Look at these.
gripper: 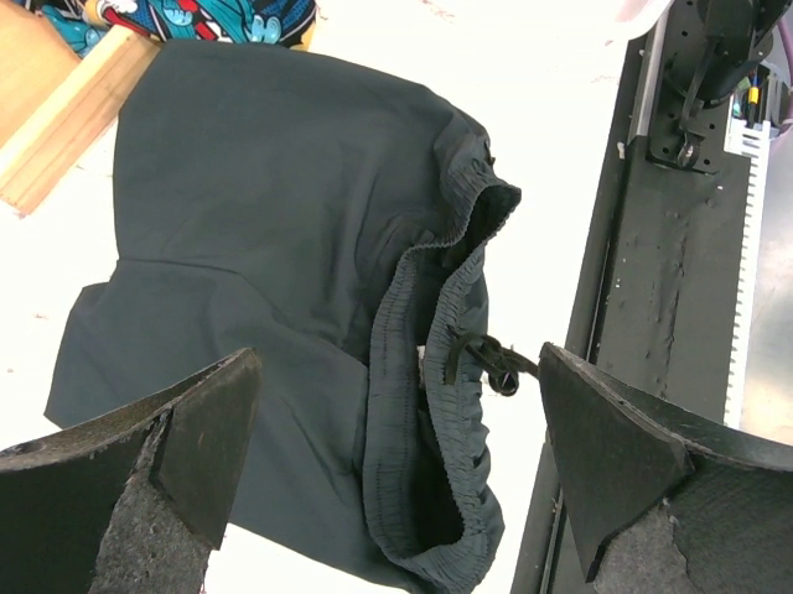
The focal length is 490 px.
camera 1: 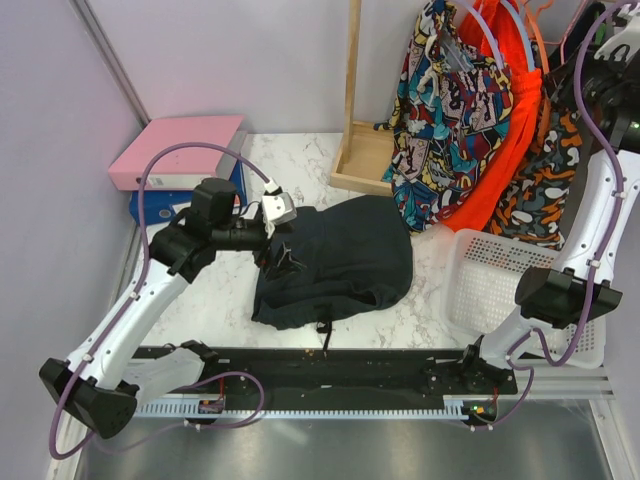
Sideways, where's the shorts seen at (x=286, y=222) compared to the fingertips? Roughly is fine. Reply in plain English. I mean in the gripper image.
10 centimetres to the left to line up with the shorts seen at (x=286, y=222).
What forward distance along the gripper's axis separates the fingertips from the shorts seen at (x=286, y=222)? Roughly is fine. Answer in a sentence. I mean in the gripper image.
That'd be 23 centimetres.
